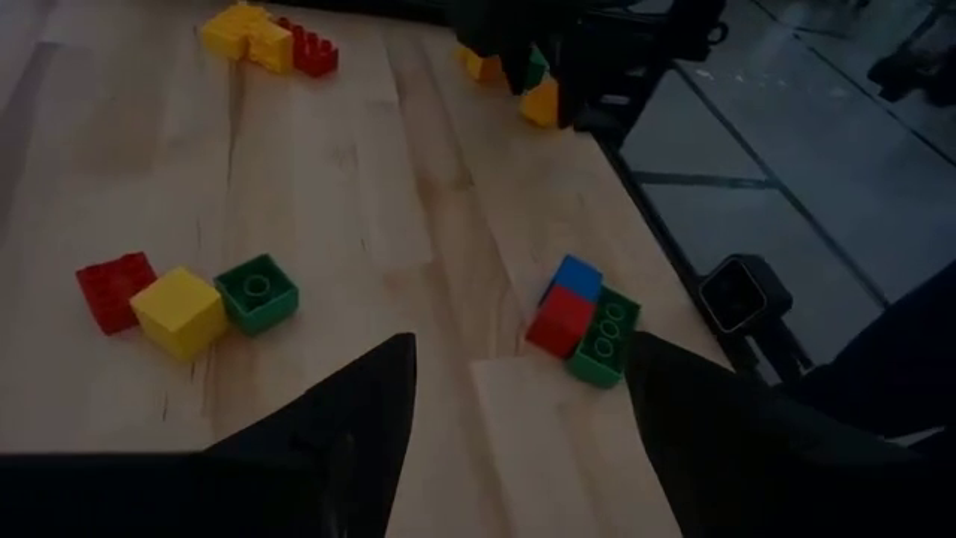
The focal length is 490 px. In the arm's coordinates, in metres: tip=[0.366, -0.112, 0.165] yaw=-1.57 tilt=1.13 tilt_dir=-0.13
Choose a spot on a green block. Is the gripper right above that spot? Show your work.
Green block: at (257, 289)
Spot straight below the gripper: below the image
Gap right in the image ≈ -0.105 m
Gap up in the image ≈ 0.120 m
Image right, in the arm's axes = (cos(yaw), sin(yaw)) = (cos(-1.57), sin(-1.57)) = (0.001, -1.000)
Image up, in the arm's axes = (-sin(yaw), cos(yaw)) = (1.000, 0.001)
Move = gap right * image right + gap up * image up = -0.105 * (0.001, -1.000) + 0.120 * (1.000, 0.001) = (0.120, 0.105) m
Target = tip + move = (0.366, -0.112) + (0.120, 0.105) = (0.486, -0.007) m
Distance to move = sqrt(0.120^2 + 0.105^2) = 0.159 m
Lined up (within 0.02 m)? 0.159 >= 0.02, so no
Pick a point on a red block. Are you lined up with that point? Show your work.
Red block: at (562, 320)
Spot straight below the gripper: below the image
Gap right in the image ≈ 0.074 m
Gap up in the image ≈ 0.122 m
Image right, in the arm's axes = (cos(yaw), sin(yaw)) = (cos(-1.57), sin(-1.57)) = (0.001, -1.000)
Image up, in the arm's axes = (-sin(yaw), cos(yaw)) = (1.000, 0.001)
Move = gap right * image right + gap up * image up = 0.074 * (0.001, -1.000) + 0.122 * (1.000, 0.001) = (0.122, -0.074) m
Target = tip + move = (0.366, -0.112) + (0.122, -0.074) = (0.488, -0.186) m
Distance to move = sqrt(0.122^2 + (-0.074)^2) = 0.143 m
Lined up (within 0.02 m)? 0.143 >= 0.02, so no
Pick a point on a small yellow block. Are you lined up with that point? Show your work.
Small yellow block: at (539, 102)
Spot straight below the gripper: below the image
Gap right in the image ≈ 0.081 m
Gap up in the image ≈ 0.390 m
Image right, in the arm's axes = (cos(yaw), sin(yaw)) = (cos(-1.57), sin(-1.57)) = (0.001, -1.000)
Image up, in the arm's axes = (-sin(yaw), cos(yaw)) = (1.000, 0.001)
Move = gap right * image right + gap up * image up = 0.081 * (0.001, -1.000) + 0.390 * (1.000, 0.001) = (0.390, -0.081) m
Target = tip + move = (0.366, -0.112) + (0.390, -0.081) = (0.756, -0.193) m
Distance to move = sqrt(0.390^2 + (-0.081)^2) = 0.398 m
Lined up (within 0.02 m)? 0.398 >= 0.02, so no
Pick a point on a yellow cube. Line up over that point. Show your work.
Yellow cube: at (177, 307)
Spot straight below the gripper: below the image
Gap right in the image ≈ -0.134 m
Gap up in the image ≈ 0.092 m
Image right, in the arm's axes = (cos(yaw), sin(yaw)) = (cos(-1.57), sin(-1.57)) = (0.001, -1.000)
Image up, in the arm's axes = (-sin(yaw), cos(yaw)) = (1.000, 0.001)
Move = gap right * image right + gap up * image up = -0.134 * (0.001, -1.000) + 0.092 * (1.000, 0.001) = (0.092, 0.134) m
Target = tip + move = (0.366, -0.112) + (0.092, 0.134) = (0.458, 0.022) m
Distance to move = sqrt(0.092^2 + 0.134^2) = 0.163 m
Lined up before the move (within 0.02 m)? 0.163 >= 0.02, so no
